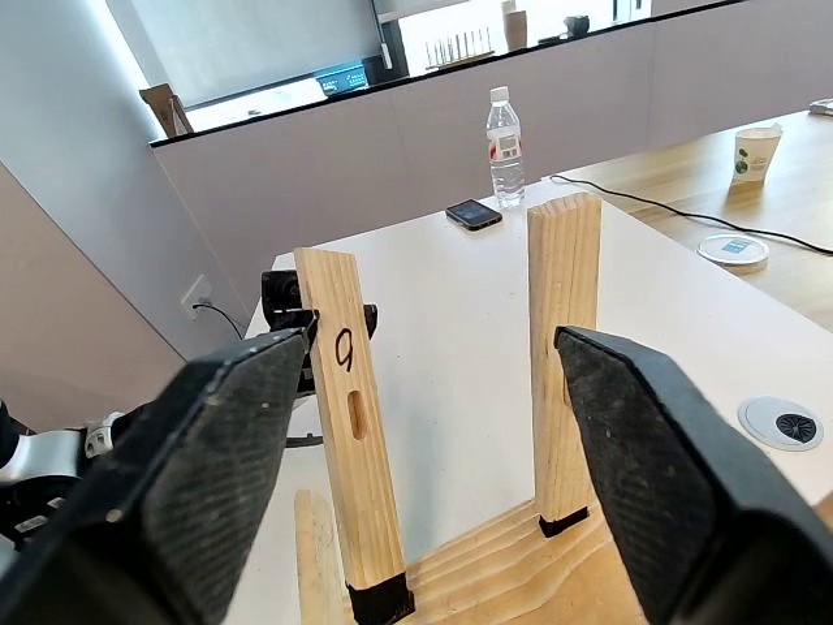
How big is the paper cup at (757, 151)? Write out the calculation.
Physical size ≈ 9.4 cm
Edge pixels: (756, 181), (758, 127)
Apparent size = √((758 - 756)² + (181 - 127)²) = 54 px
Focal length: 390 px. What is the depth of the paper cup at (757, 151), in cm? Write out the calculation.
Depth = focal length · physical size / apparent size = 390 · 9.4 / 54 = 67.9 cm
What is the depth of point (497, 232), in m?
0.792
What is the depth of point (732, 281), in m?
0.508
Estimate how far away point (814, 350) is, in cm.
39.1
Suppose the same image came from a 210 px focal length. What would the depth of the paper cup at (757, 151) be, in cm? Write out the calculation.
Depth = focal length · physical size / apparent size = 210 · 9.4 / 54 = 36.6 cm
